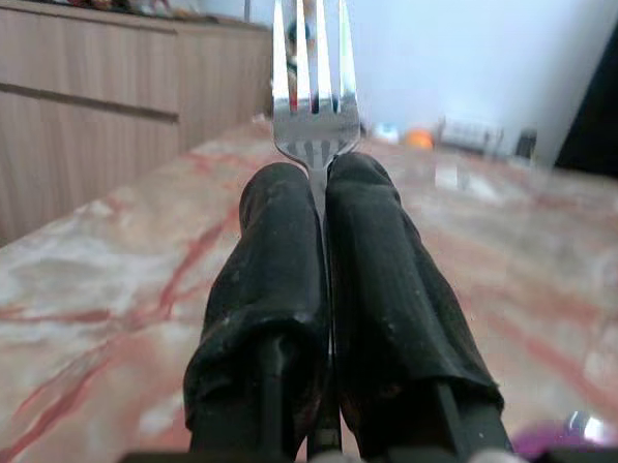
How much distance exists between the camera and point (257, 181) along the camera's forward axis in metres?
0.090

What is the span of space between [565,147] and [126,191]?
105.5cm

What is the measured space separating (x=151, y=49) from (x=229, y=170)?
14.92 inches

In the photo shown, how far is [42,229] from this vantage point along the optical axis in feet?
1.138

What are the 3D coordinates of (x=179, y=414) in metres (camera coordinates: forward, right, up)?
(0.209, -0.067, -0.094)

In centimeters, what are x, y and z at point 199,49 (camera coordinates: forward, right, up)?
(79.6, -21.5, 35.5)

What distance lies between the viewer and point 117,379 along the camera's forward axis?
0.731 feet

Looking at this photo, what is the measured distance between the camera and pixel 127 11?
80.3 cm

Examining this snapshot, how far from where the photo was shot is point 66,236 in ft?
1.124

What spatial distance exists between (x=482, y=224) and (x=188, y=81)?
1.965 ft

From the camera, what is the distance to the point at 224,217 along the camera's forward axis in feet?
1.365

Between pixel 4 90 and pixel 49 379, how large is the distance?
0.895 m

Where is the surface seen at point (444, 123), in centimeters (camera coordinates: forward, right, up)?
(120.0, 39.1, 31.4)

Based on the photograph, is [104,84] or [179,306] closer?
[179,306]

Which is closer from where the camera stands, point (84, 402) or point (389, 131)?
point (84, 402)

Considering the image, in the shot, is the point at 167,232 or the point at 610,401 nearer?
the point at 610,401

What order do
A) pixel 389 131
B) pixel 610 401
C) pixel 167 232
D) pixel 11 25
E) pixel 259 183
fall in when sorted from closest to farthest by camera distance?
pixel 259 183 < pixel 610 401 < pixel 167 232 < pixel 11 25 < pixel 389 131

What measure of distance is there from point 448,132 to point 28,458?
120.5 cm

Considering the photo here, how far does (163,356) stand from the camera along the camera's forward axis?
24.2cm

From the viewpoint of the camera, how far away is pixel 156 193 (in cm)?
44.5

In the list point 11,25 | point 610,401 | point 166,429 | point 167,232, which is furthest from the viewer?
point 11,25

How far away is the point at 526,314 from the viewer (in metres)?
0.335

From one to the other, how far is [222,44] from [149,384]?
0.816m
